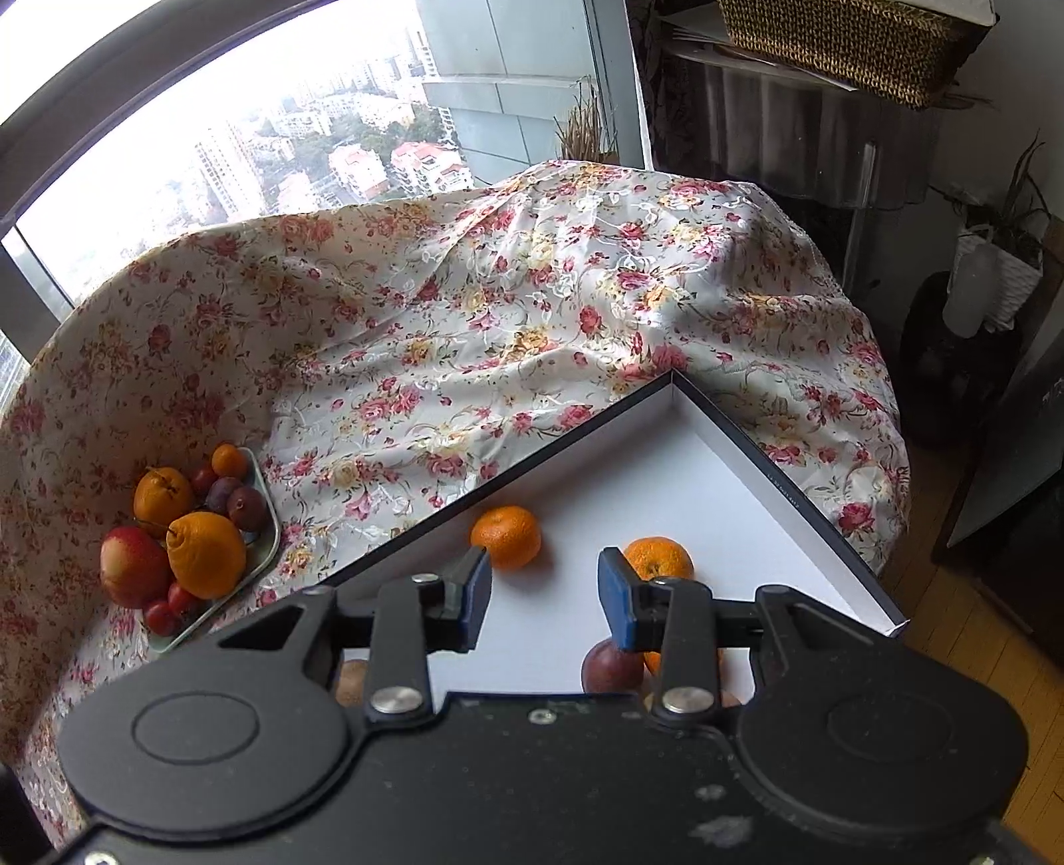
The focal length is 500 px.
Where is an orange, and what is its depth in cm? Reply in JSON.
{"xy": [507, 533], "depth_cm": 26.5}
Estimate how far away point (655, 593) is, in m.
0.096
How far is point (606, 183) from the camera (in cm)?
43.2
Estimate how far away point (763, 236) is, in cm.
35.1
